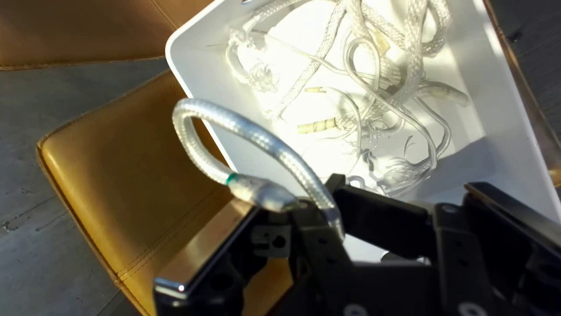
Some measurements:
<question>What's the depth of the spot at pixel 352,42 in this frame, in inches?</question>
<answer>18 inches</answer>
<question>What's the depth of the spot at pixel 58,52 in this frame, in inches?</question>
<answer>13 inches</answer>
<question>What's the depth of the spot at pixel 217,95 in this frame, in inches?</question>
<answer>17 inches</answer>
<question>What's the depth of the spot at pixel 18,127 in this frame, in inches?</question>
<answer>17 inches</answer>
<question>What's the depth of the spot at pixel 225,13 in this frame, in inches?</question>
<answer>14 inches</answer>
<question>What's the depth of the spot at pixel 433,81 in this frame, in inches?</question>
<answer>17 inches</answer>
